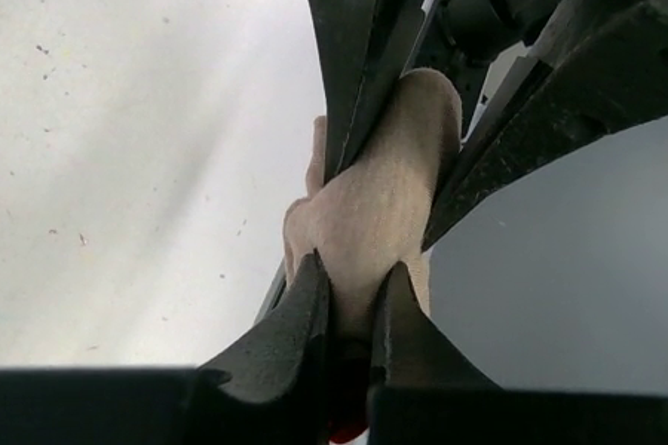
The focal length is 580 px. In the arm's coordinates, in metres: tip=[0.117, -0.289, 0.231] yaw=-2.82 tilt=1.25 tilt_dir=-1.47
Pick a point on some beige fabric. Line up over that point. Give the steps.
Beige fabric: at (362, 221)
Where the gripper would land: (157, 329)
Gap right in the image ≈ -0.011 m (as if seen from straight overhead; perspective puts the point's pixel right of the landing spot)
Gap up in the image ≈ 0.008 m
Image right, in the arm's axes = (cos(yaw), sin(yaw)) = (cos(-2.82), sin(-2.82)) = (-0.949, -0.316)
Image up, in the arm's axes = (-sin(yaw), cos(yaw)) = (0.316, -0.949)
Move = gap right * image right + gap up * image up = -0.011 * (-0.949, -0.316) + 0.008 * (0.316, -0.949) = (0.013, -0.004) m
Target = tip + move = (0.117, -0.289) + (0.013, -0.004) = (0.130, -0.293) m
Length of the move = sqrt(0.013^2 + (-0.004)^2) = 0.014 m
Lined up to begin with (within 0.02 m)? 0.014 < 0.02, so yes
